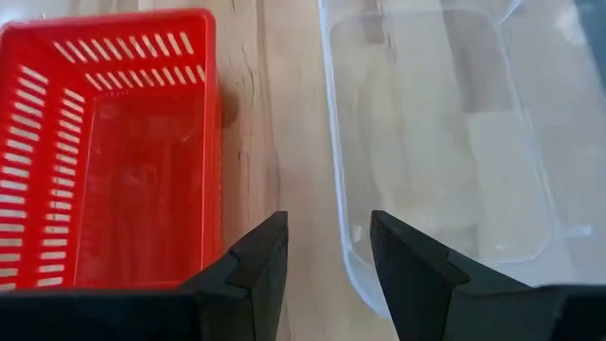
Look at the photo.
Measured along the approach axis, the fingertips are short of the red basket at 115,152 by 0.095 meters.
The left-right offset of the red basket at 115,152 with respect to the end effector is 0.135 meters to the left.
